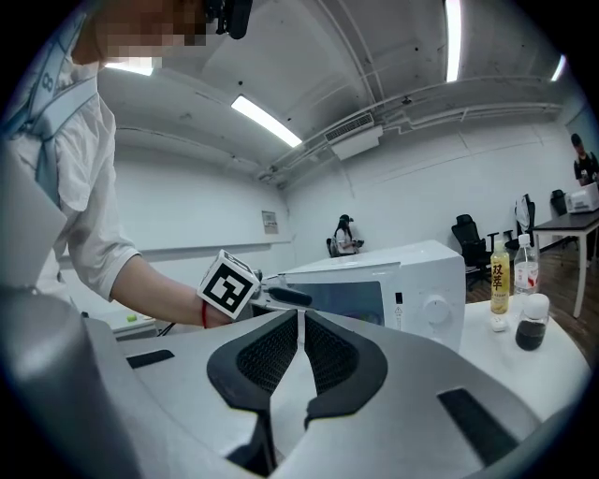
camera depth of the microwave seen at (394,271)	0.22 m
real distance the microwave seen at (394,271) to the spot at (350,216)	2.66 m
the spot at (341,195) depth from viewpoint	2.77 m
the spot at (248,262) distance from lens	2.49 m
